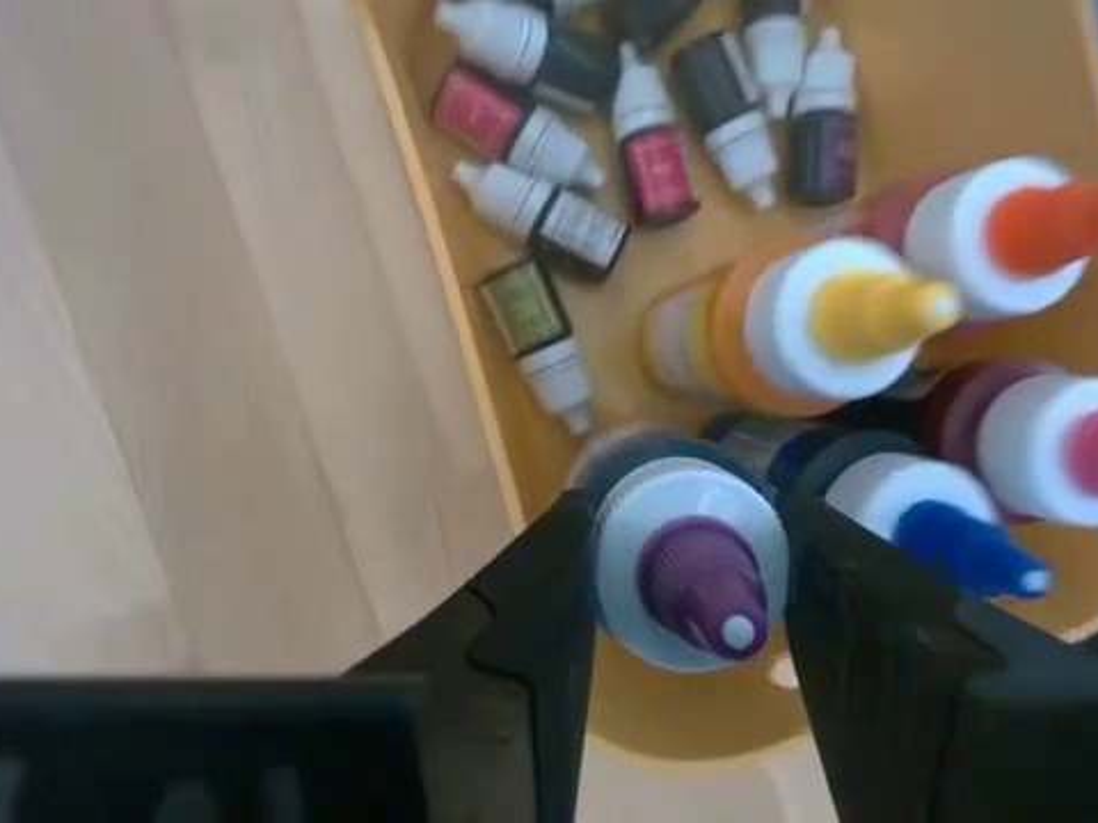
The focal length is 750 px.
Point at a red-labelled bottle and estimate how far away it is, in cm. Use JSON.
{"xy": [1060, 435], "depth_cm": 13.1}
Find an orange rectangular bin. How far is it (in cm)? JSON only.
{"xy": [984, 72], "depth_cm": 17.3}
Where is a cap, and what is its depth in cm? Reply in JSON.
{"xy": [701, 586], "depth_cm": 8.5}
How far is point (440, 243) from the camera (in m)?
0.158
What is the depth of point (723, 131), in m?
0.202
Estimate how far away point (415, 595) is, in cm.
21.1
